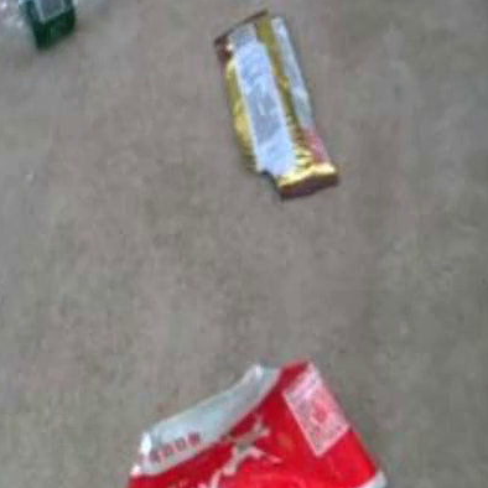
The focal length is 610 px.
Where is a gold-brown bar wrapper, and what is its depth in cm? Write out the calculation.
Position in the image: (278, 136)
Edge pixels: (232, 120), (308, 94)
Size in the image = √((308 − 232)² + (120 − 94)²) = 80 px
True size ≈ 7.1 cm
Distance from the camera = focal length × true size / size in the image = 610 × 7.1 / 80 = 54.1 cm
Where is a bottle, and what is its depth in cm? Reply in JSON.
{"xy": [37, 9], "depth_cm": 67.7}
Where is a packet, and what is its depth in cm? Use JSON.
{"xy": [253, 473], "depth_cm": 36.6}
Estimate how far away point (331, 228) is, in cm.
47.2
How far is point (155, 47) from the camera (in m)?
0.660
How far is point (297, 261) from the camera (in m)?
0.463
